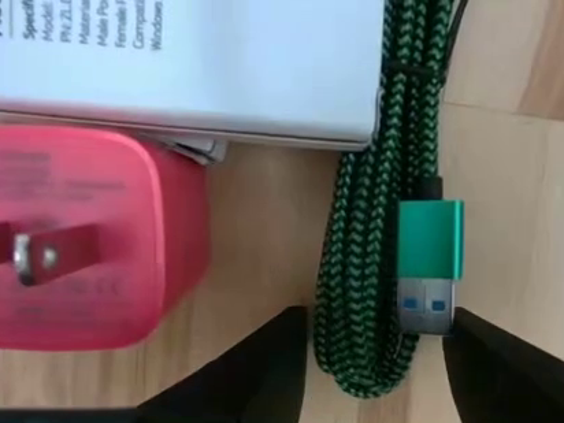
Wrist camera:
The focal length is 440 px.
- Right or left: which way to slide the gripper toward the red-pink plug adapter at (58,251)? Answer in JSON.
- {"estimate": "left"}
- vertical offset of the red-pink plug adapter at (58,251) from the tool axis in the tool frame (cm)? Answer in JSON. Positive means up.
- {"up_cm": 3.5}
